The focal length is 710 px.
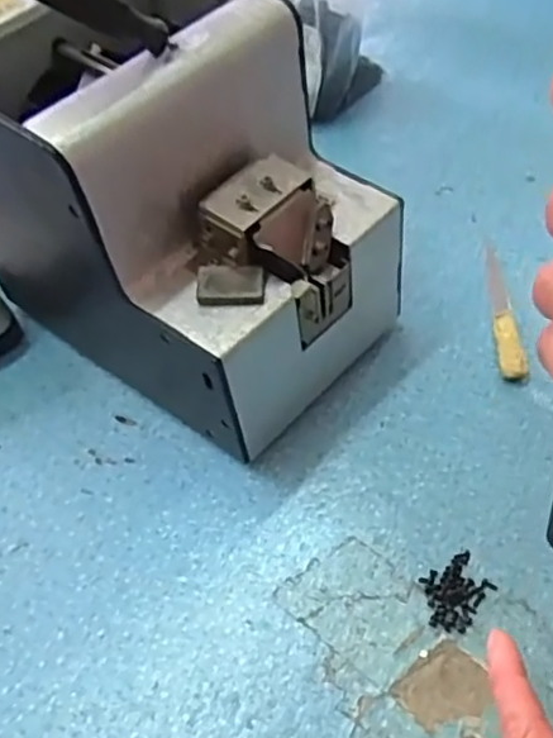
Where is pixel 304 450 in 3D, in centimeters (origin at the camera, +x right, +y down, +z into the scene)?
(1.5, 4.2, 36.1)

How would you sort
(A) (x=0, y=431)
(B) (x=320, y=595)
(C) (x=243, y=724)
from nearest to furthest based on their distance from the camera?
(C) (x=243, y=724) < (B) (x=320, y=595) < (A) (x=0, y=431)

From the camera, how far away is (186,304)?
1.050 feet

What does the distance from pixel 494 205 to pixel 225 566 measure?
28.7cm

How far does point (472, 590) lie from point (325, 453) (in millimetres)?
102

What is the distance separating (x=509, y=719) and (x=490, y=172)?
363mm

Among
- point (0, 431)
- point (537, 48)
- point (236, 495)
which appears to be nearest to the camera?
point (236, 495)

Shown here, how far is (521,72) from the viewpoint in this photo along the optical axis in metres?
0.553

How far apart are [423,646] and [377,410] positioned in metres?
0.130

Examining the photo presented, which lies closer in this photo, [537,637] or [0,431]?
[537,637]

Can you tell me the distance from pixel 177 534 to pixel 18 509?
0.079 meters

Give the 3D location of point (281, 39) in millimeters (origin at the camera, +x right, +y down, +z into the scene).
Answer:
(5, -133, 334)

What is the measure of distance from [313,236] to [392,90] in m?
0.269

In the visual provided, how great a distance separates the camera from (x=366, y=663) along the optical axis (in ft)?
0.931

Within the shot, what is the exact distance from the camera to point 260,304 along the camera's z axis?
0.315 metres

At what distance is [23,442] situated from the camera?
383 mm

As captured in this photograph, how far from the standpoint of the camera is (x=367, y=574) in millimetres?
312

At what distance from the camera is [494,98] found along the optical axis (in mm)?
536

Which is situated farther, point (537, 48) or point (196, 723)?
point (537, 48)

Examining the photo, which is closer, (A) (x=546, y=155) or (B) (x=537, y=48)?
(A) (x=546, y=155)

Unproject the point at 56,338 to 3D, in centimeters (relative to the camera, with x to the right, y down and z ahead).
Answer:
(-11.9, -1.2, 42.6)

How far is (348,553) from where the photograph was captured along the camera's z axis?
1.049 ft

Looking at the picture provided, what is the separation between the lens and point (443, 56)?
22.49 inches
